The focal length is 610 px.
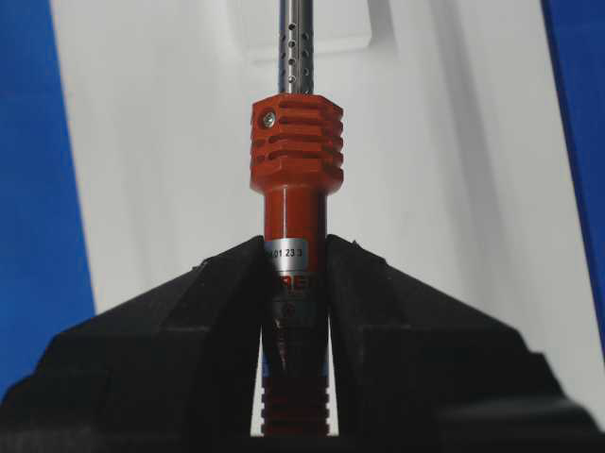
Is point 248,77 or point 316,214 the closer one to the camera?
point 316,214

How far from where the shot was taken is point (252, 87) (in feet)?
0.908

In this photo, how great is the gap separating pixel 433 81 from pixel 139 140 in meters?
0.136

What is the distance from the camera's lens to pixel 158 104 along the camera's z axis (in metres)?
0.274

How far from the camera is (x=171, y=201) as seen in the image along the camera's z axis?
0.271 metres

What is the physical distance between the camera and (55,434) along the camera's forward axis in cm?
6.4

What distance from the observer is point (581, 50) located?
0.293m

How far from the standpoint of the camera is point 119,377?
2.85 inches

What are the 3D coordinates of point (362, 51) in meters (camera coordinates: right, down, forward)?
(0.029, -0.084, 0.280)

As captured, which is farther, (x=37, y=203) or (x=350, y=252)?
(x=37, y=203)

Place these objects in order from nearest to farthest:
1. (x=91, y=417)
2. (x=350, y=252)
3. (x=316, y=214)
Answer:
(x=91, y=417)
(x=350, y=252)
(x=316, y=214)

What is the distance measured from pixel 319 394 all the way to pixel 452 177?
16.4cm

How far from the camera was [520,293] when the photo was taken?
277 millimetres

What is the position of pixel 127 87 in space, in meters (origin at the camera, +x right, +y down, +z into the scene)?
(-0.077, -0.066, 0.274)

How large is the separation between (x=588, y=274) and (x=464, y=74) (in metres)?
0.108

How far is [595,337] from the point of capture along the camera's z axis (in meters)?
0.277

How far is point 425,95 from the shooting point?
28.1cm

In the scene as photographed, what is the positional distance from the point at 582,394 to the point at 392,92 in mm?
160

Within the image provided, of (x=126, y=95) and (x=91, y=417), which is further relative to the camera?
(x=126, y=95)

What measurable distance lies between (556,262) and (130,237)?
0.191 m

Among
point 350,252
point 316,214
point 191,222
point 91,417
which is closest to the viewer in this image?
point 91,417

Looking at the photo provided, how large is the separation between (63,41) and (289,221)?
18.1cm

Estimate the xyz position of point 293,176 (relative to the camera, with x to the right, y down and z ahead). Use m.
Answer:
(-0.001, -0.015, 0.152)
